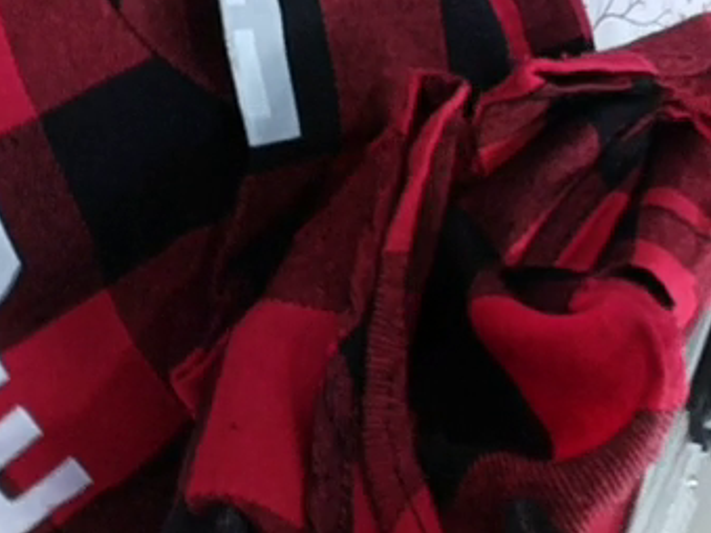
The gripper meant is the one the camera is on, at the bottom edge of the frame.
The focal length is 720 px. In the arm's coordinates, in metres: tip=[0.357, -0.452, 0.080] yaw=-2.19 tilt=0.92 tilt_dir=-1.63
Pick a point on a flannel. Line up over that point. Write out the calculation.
Flannel: at (414, 311)
Where the gripper would land: (375, 529)
Offset right in the image: about 0.022 m
Offset up in the image: about 0.028 m
Image right, in the arm's axes = (cos(yaw), sin(yaw)) = (cos(-2.19), sin(-2.19)) = (-0.580, -0.814)
Image up, in the arm's axes = (-sin(yaw), cos(yaw)) = (0.814, -0.580)
Move = offset right * image right + offset up * image up = 0.022 * (-0.580, -0.814) + 0.028 * (0.814, -0.580) = (0.010, -0.034) m
New position = tip + move = (0.357, -0.452) + (0.010, -0.034) = (0.367, -0.486) m
Length of the move = sqrt(0.010^2 + (-0.034)^2) = 0.035 m
Already lined up (within 0.02 m)? 0.035 >= 0.02, so no
